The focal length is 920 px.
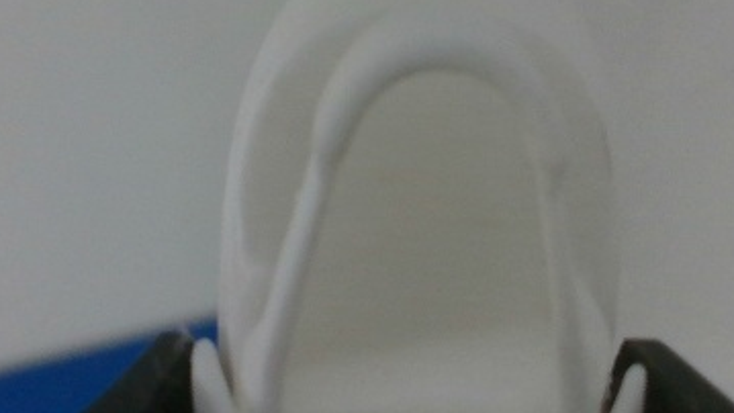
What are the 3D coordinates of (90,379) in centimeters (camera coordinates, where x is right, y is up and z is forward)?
(-4.9, -3.0, 16.5)

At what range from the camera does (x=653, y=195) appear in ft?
0.523

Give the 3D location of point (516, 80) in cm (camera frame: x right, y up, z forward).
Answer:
(2.3, 2.0, 14.5)

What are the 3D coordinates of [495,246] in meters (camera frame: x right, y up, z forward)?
(0.020, -0.006, 0.147)

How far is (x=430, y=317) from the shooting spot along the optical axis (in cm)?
14.7

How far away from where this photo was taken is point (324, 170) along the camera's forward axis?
144 millimetres

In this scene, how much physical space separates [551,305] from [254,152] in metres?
0.053

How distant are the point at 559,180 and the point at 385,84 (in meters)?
0.033

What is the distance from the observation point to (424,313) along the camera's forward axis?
147 millimetres

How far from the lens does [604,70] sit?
0.155m

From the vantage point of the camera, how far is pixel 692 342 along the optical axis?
16.4 cm

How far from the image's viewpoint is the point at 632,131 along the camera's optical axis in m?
0.158

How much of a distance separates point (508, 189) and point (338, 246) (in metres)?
0.028

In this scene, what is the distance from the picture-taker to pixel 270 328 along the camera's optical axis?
14.6cm

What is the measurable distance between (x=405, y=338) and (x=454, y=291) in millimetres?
11

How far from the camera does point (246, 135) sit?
0.495 ft

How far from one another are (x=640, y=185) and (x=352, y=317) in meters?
0.055
